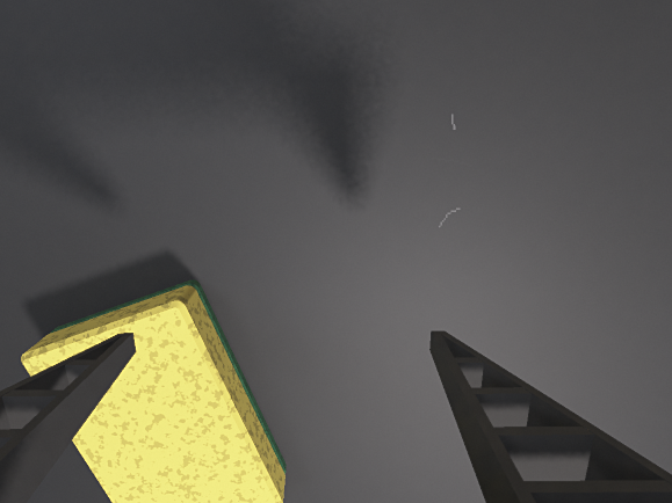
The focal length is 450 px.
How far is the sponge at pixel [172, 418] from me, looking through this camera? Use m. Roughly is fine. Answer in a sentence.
Relative to the camera, the sponge at pixel [172, 418] sits at a depth of 0.18 m.

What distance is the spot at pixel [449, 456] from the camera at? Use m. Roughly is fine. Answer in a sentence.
The photo places the spot at pixel [449, 456] at a depth of 0.22 m.

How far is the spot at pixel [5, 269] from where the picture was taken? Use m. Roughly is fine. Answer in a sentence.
The depth of the spot at pixel [5, 269] is 0.19 m.

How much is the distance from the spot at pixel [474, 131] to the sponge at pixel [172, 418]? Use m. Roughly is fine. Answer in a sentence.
In the real scene, the spot at pixel [474, 131] and the sponge at pixel [172, 418] are separated by 0.17 m, point to point.

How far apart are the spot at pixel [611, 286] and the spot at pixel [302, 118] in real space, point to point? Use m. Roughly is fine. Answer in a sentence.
The distance of the spot at pixel [611, 286] from the spot at pixel [302, 118] is about 0.15 m.

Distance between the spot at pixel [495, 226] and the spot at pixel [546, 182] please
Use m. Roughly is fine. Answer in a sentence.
Going straight from the spot at pixel [495, 226] to the spot at pixel [546, 182] covers 0.03 m.

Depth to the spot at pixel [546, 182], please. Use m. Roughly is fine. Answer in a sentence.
From the viewpoint of this photo, the spot at pixel [546, 182] is 0.19 m away.

